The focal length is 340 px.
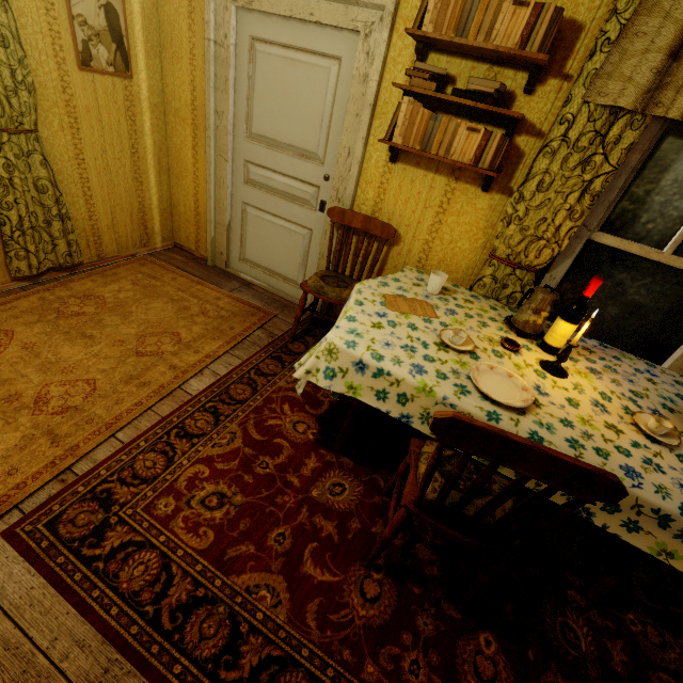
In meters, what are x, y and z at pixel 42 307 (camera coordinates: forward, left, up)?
(2.63, 2.30, 0.26)

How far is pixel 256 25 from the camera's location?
2562 millimetres

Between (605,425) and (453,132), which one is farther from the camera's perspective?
(453,132)

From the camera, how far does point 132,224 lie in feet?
11.2

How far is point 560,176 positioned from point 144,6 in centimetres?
340

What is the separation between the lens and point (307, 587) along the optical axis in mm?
1541

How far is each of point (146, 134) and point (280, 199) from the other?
1384mm

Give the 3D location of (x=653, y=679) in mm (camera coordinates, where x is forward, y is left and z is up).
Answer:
(1544, -1411, -1527)

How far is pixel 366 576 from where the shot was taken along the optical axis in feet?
5.34

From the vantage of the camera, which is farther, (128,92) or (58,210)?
(128,92)

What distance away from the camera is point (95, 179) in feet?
9.66

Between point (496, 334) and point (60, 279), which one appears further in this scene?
point (60, 279)

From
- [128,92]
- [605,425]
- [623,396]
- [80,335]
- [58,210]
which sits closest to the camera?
[605,425]

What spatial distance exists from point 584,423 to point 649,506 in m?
0.36

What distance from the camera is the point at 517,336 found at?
2.06 meters

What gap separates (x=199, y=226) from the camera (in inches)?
144

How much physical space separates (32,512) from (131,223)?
278 cm

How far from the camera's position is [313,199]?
2.98 m

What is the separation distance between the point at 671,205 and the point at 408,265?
1597mm

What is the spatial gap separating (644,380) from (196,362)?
2.86 meters

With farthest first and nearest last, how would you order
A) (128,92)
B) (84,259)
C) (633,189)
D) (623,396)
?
(84,259)
(128,92)
(633,189)
(623,396)

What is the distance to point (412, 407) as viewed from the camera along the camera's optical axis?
62.2 inches

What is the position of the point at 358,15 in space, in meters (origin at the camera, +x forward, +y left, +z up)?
(2.21, -0.11, 2.11)
